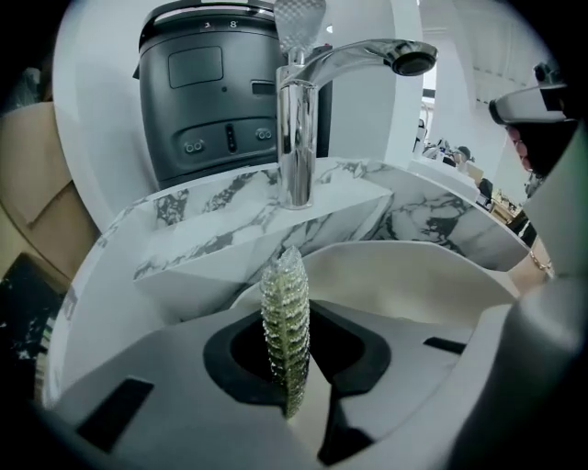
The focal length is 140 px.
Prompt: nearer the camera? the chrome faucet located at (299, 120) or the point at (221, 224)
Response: the chrome faucet located at (299, 120)

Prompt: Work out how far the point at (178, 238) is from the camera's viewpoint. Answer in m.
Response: 0.129 m

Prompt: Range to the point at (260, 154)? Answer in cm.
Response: 46.0 cm

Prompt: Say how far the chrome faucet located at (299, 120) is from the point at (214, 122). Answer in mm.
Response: 397 mm

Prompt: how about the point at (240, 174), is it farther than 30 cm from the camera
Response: no

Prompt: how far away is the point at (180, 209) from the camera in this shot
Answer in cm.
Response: 14.6 cm

